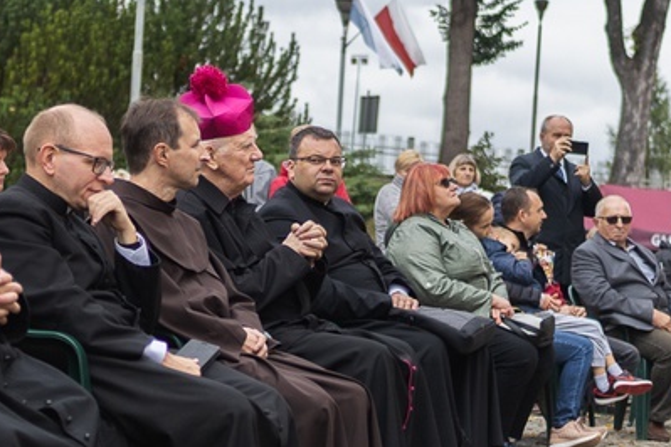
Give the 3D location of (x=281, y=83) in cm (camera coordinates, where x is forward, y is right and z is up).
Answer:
(2596, -81, 211)

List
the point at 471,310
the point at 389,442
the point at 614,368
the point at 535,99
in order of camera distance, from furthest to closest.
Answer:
the point at 535,99 → the point at 614,368 → the point at 471,310 → the point at 389,442

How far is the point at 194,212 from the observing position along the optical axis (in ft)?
22.8

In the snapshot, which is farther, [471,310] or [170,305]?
[471,310]

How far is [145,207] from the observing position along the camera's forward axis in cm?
629

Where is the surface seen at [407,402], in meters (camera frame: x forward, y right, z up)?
(7.20, 0.30, -0.75)

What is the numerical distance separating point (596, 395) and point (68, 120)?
21.4ft

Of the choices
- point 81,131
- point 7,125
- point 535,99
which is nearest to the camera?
point 81,131

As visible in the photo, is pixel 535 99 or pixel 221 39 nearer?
pixel 221 39

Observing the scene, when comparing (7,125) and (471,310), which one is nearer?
(471,310)

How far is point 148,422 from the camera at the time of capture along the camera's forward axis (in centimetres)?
519

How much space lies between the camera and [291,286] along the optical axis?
7.10 metres

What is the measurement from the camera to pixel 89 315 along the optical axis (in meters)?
5.25

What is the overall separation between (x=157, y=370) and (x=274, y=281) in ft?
5.52

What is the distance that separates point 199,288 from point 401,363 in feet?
3.81

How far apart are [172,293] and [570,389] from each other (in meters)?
5.25

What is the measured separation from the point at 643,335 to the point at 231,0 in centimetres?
1518

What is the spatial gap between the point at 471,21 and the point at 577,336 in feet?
75.2

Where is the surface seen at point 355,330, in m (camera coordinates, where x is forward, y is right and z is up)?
(7.80, 0.09, -0.48)

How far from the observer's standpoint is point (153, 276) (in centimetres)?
589

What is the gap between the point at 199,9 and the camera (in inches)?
1041

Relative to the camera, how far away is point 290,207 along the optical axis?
309 inches

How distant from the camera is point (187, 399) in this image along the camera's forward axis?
17.2 ft
